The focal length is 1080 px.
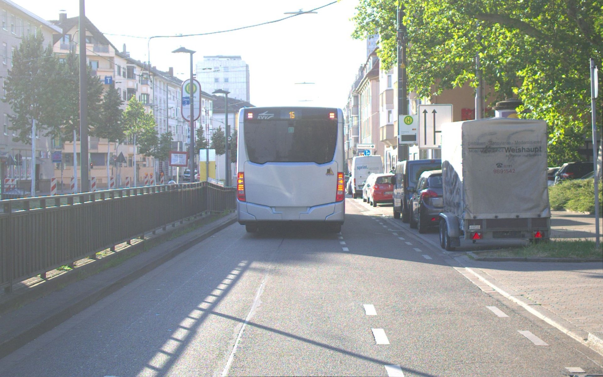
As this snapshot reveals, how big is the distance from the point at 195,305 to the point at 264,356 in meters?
3.45

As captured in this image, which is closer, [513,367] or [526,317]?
[513,367]

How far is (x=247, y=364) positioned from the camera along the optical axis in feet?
28.2

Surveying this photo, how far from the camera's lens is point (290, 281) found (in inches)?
603

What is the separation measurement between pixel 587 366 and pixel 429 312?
340 cm

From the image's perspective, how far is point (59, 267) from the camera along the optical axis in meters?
12.6

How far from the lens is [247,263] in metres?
18.2

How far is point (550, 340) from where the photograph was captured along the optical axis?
9.99 metres

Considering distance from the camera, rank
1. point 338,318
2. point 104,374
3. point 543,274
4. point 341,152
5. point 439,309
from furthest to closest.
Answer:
1. point 341,152
2. point 543,274
3. point 439,309
4. point 338,318
5. point 104,374

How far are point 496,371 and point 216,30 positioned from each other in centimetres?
3748

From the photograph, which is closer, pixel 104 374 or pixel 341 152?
pixel 104 374

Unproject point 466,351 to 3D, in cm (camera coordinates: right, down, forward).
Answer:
(145, 143, 933)

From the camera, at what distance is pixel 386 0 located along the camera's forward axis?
173 ft

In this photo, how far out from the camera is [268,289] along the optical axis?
1412 cm

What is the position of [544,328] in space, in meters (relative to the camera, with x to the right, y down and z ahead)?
(2.50, 1.45, 10.97)

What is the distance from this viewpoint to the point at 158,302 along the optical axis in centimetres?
1263

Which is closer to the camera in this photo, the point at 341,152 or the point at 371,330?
the point at 371,330

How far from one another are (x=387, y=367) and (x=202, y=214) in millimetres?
19131

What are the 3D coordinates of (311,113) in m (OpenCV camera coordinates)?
(0.28, -1.60, 24.50)

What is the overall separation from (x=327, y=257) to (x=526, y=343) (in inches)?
398

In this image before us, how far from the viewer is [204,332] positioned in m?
10.2

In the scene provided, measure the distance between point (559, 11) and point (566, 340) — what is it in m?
27.6

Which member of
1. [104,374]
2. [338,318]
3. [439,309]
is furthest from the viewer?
[439,309]
